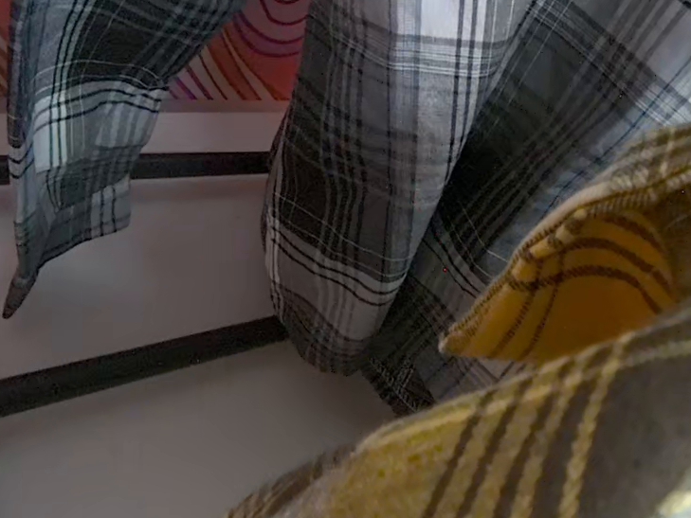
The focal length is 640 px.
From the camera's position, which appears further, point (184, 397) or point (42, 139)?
point (184, 397)

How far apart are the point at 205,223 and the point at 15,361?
175 mm

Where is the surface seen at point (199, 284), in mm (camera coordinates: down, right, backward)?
(17, -105, -493)

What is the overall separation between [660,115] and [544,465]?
0.219 meters

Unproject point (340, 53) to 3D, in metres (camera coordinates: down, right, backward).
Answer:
(-0.090, 0.000, -0.299)

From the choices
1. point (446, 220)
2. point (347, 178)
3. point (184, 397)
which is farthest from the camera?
point (184, 397)

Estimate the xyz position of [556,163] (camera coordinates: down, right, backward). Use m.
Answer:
(-0.044, 0.106, -0.303)

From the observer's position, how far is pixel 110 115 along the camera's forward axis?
16.26 inches

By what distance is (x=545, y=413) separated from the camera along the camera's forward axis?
0.112m

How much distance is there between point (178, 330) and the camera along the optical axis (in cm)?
46.0

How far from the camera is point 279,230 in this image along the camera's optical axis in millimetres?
393

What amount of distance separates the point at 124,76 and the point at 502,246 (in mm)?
242

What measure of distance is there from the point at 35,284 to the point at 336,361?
20.1 cm

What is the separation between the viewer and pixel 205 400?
1.430 feet

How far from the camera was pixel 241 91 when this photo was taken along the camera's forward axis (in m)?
0.694

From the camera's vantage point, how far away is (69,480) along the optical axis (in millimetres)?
372

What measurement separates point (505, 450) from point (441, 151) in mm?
197

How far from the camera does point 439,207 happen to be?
0.370 m

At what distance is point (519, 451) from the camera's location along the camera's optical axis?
111mm

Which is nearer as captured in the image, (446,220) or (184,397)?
(446,220)

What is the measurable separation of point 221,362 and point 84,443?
10.0cm

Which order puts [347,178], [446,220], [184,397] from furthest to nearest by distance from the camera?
[184,397] → [446,220] → [347,178]
